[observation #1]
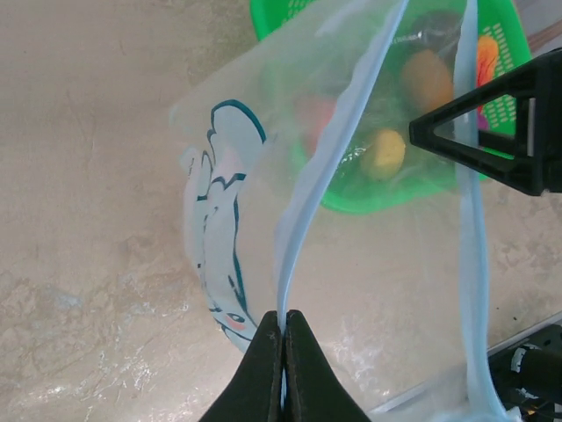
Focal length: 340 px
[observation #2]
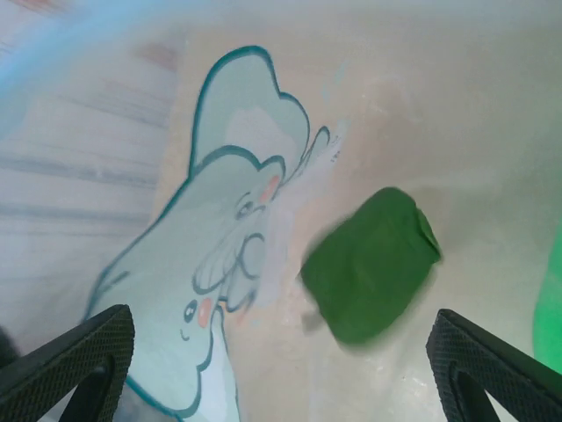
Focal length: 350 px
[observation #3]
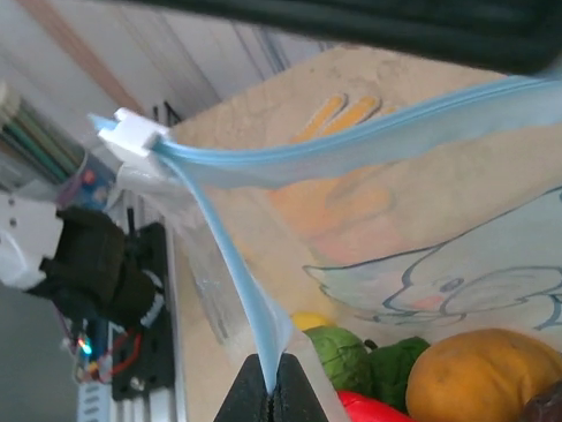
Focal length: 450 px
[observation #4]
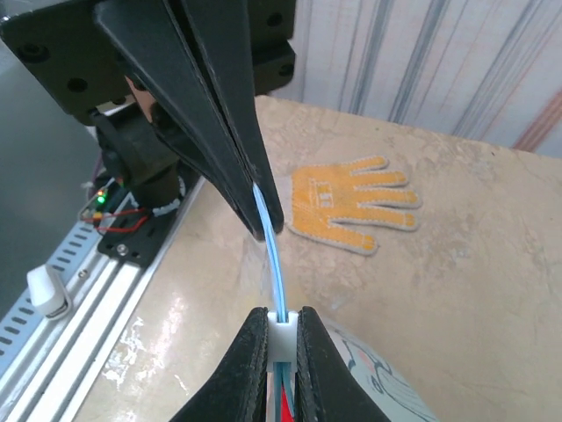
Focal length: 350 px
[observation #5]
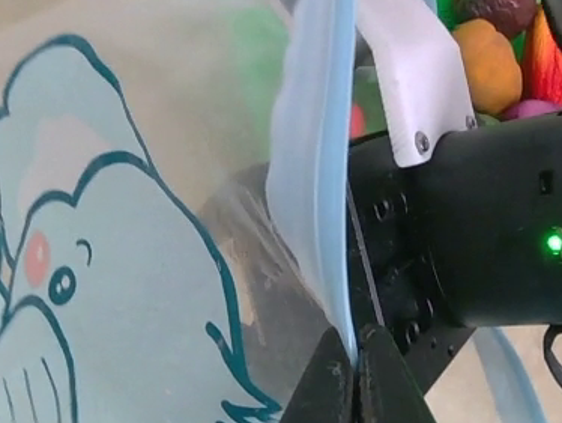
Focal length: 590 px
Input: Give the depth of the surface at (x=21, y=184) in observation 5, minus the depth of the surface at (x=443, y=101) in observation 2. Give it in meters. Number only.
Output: 0.106
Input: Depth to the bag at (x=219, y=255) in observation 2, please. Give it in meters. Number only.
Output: 0.464
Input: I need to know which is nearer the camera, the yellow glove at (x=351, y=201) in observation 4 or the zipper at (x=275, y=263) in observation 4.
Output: zipper
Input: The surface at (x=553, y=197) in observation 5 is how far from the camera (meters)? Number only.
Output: 0.131
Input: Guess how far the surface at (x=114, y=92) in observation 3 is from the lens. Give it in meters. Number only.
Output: 0.647
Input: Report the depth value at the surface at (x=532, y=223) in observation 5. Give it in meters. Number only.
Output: 0.135
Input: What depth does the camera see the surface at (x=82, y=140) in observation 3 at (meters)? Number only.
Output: 0.690
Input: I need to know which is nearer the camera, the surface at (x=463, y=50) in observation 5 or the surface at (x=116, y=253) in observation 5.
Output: surface at (x=116, y=253) in observation 5
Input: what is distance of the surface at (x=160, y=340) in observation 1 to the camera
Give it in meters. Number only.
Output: 0.334
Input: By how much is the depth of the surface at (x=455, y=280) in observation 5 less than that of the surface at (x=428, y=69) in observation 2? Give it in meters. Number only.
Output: 0.147
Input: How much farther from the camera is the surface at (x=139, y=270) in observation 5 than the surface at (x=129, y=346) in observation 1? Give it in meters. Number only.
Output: 0.069
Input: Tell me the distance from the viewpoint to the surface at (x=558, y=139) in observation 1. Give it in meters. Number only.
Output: 0.154
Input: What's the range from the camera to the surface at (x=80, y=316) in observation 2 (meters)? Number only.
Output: 0.612
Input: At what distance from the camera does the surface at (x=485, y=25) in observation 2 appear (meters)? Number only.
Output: 0.273
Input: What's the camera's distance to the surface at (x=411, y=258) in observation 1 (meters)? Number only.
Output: 0.453
